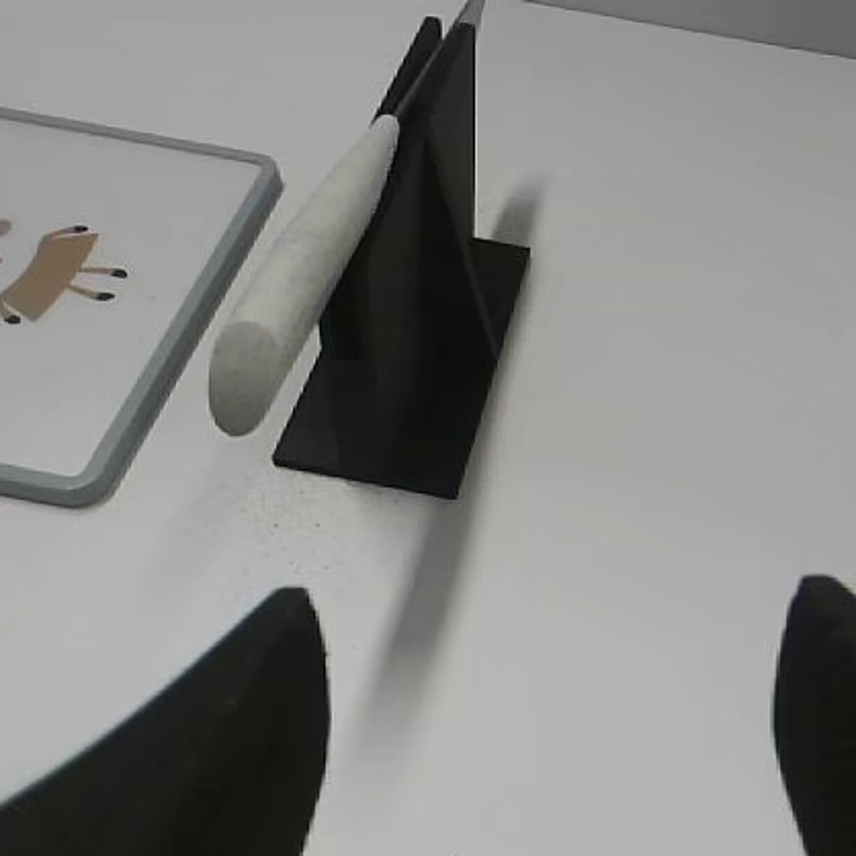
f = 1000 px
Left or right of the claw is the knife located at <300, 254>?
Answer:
Left!
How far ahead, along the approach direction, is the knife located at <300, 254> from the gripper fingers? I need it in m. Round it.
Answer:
0.18m along the approach axis.
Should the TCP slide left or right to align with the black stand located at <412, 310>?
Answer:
Left, no doubt.
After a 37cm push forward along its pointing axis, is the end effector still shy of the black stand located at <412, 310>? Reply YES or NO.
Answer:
NO
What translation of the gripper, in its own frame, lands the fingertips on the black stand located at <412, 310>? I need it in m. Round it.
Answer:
Shift 0.05m to the left, 0.04m down and 0.29m forward.
